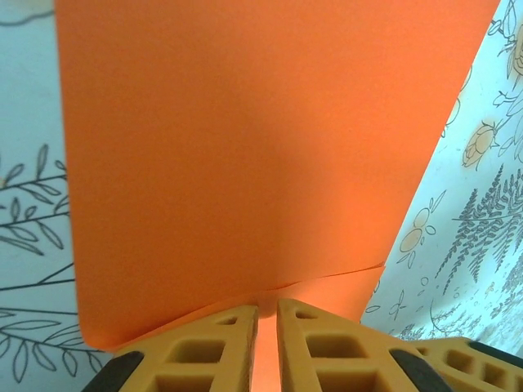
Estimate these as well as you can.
**Which way, and how far, should the hand shift sideways to be centered on the orange paper located at (x=251, y=139)?**
left: 3 millimeters

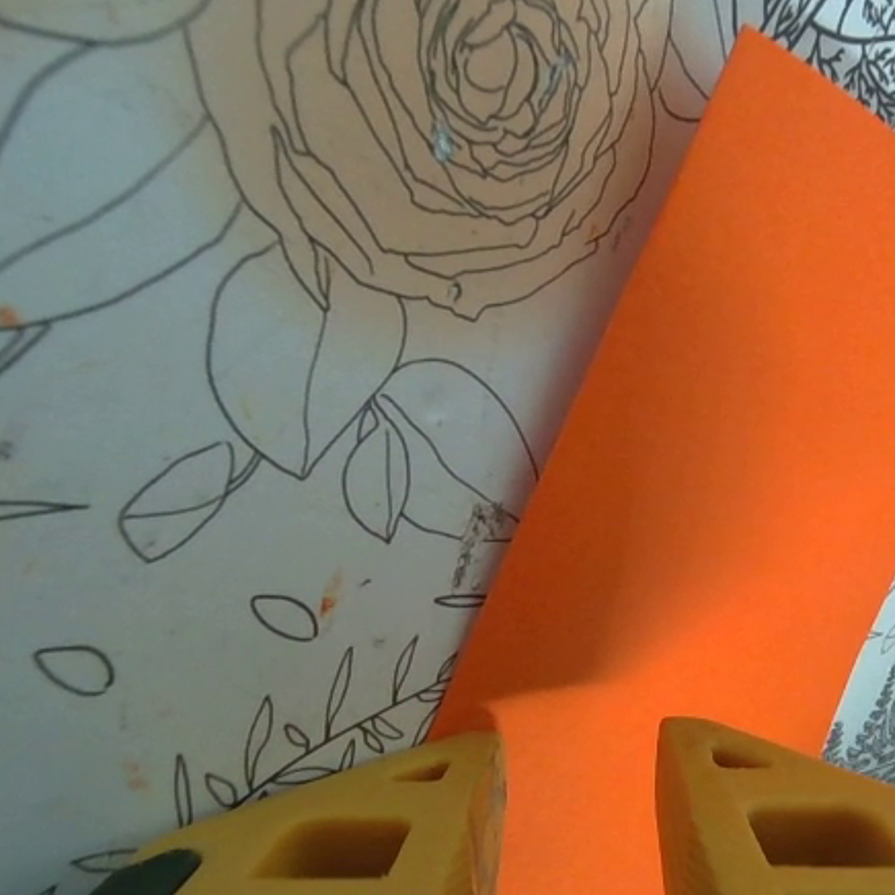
**Which way, and how far, should the hand shift sideways to be centered on the orange paper located at (x=822, y=327)?**
right: 31 millimeters

